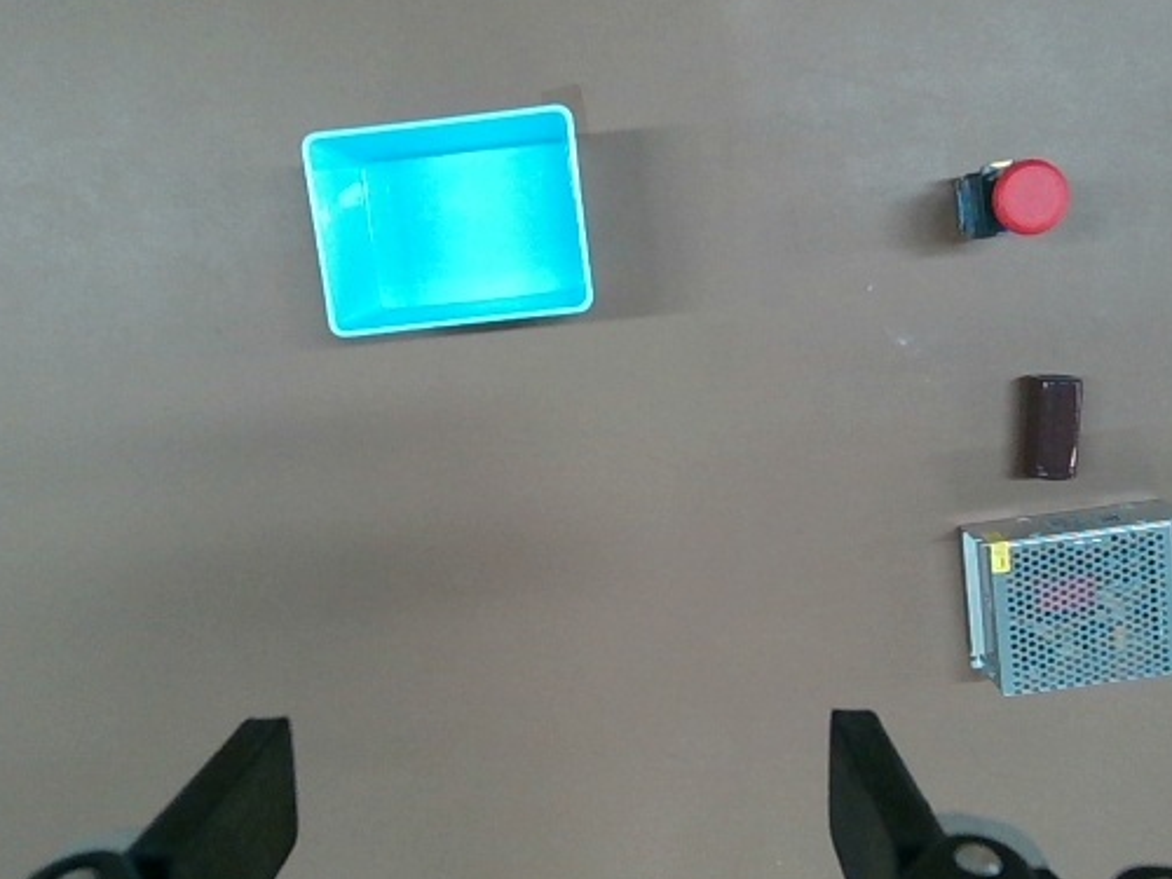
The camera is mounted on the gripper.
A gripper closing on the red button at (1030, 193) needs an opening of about 3.8 cm.
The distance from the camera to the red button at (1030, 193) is 46.8 cm.
